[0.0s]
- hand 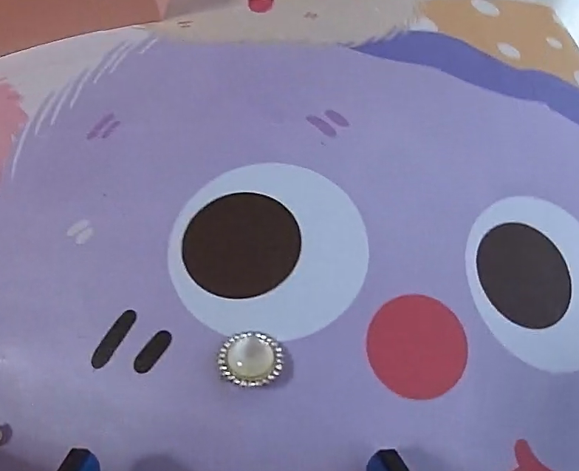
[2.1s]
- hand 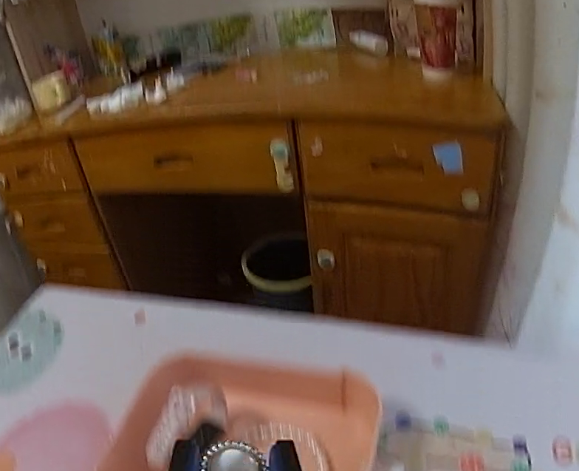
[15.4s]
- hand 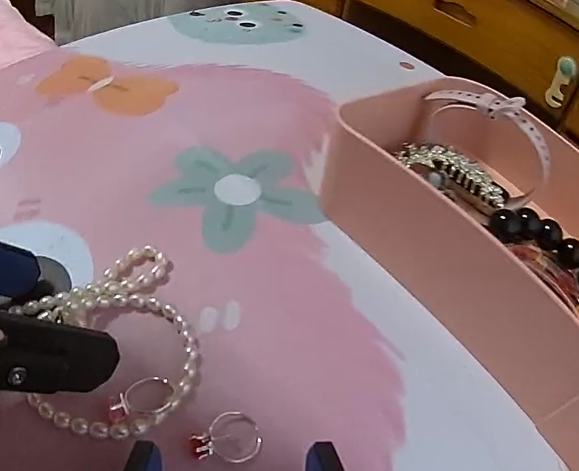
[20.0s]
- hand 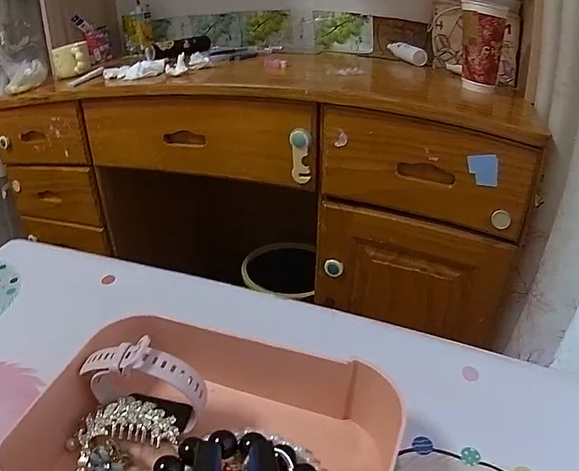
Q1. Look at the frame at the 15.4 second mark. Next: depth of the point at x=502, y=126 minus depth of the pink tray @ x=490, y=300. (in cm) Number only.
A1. 9

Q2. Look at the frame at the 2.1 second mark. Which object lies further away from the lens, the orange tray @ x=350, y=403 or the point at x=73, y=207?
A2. point at x=73, y=207

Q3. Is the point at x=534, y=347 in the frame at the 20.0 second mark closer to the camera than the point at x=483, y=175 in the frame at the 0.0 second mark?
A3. No

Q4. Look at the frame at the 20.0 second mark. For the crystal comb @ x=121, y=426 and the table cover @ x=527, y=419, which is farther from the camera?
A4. table cover

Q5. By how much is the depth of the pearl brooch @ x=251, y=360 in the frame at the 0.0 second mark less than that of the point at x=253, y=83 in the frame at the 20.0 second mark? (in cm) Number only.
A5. 58

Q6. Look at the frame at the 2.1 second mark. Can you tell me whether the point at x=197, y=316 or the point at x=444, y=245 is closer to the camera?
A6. point at x=197, y=316

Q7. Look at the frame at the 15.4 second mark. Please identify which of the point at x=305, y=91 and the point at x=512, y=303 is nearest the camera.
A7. point at x=512, y=303

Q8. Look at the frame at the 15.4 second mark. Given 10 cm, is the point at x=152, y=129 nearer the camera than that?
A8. No

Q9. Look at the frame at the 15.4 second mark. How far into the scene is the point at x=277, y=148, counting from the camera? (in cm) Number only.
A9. 23

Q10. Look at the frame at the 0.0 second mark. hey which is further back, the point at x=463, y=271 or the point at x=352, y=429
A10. point at x=463, y=271

